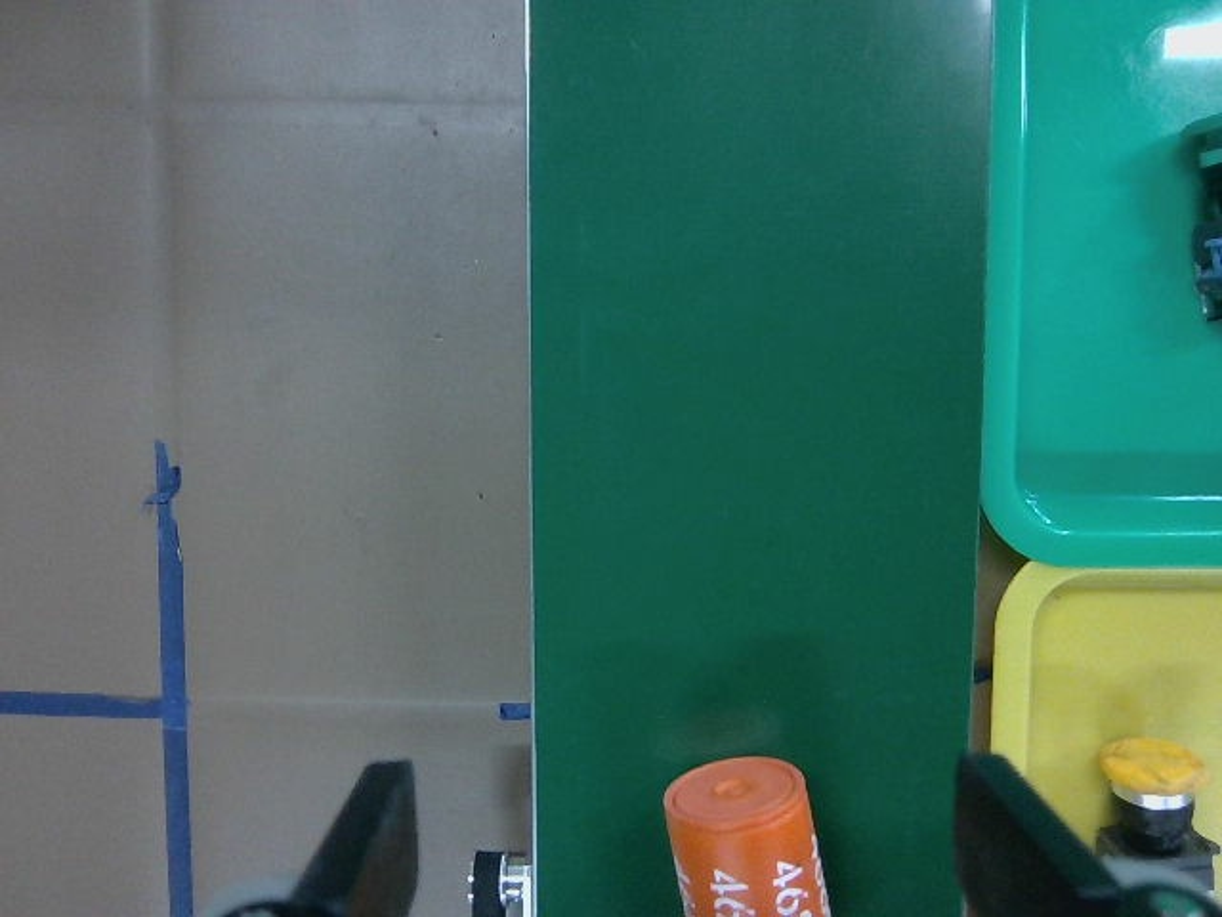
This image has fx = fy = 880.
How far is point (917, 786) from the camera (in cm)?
29.9
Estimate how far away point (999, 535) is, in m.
0.334
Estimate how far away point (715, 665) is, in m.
0.295
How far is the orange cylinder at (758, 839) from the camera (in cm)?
26.5
